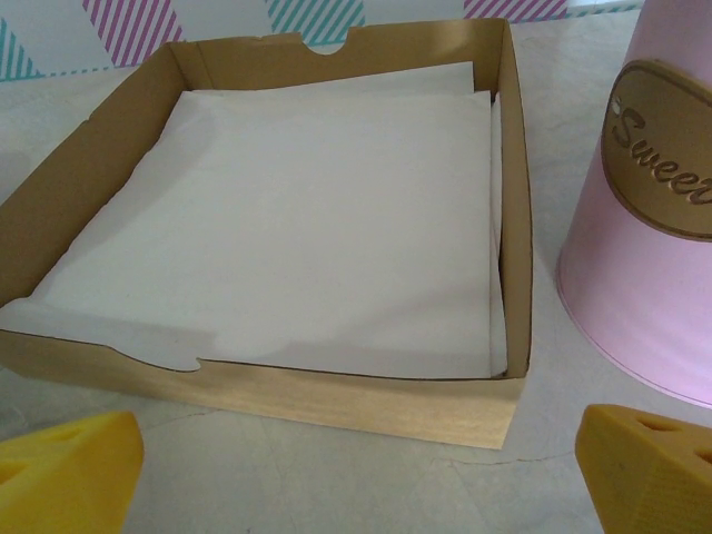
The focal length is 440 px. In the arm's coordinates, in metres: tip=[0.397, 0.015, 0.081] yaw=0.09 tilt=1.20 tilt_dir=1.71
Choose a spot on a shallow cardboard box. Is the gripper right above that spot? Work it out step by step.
Shallow cardboard box: pixel (335, 389)
Going straight down, the gripper lands at: (382, 513)
Offset right in the picture: about -0.009 m
Offset up in the picture: about 0.023 m
Picture right, in the arm's axes = (cos(yaw), sin(yaw)) = (cos(0.09), sin(0.09)) = (0.996, 0.090)
Picture up, in the arm's axes = (-sin(yaw), cos(yaw)) = (-0.090, 0.996)
Move = offset right * picture right + offset up * picture up = -0.009 * (0.996, 0.090) + 0.023 * (-0.090, 0.996) = (-0.011, 0.022) m
New position = tip + move = (0.397, 0.015) + (-0.011, 0.022) = (0.386, 0.037) m
Length of the move = sqrt((-0.011)^2 + 0.022^2) = 0.025 m
Lined up (within 0.02 m)? 0.025 >= 0.02, so no
